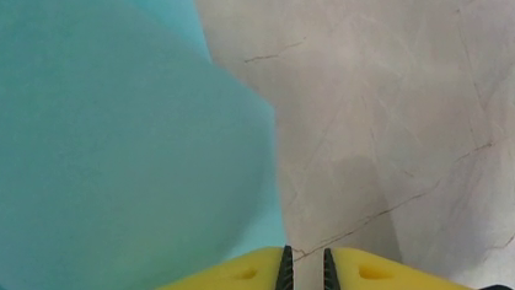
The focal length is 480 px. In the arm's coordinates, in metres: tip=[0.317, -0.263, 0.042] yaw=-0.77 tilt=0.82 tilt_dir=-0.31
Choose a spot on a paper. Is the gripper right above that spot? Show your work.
Paper: at (79, 102)
Spot straight below the gripper: (239, 237)
Offset right in the image ≈ -0.033 m
Offset up in the image ≈ 0.034 m
Image right, in the arm's axes = (cos(yaw), sin(yaw)) = (cos(-0.77), sin(-0.77)) = (0.718, -0.696)
Image up, in the arm's axes = (-sin(yaw), cos(yaw)) = (0.696, 0.718)
Move = offset right * image right + offset up * image up = -0.033 * (0.718, -0.696) + 0.034 * (0.696, 0.718) = (0.000, 0.047) m
New position = tip + move = (0.317, -0.263) + (0.000, 0.047) = (0.317, -0.216) m
Length of the move = sqrt(0.000^2 + 0.047^2) = 0.047 m
Lined up (within 0.02 m)? 0.047 >= 0.02, so no
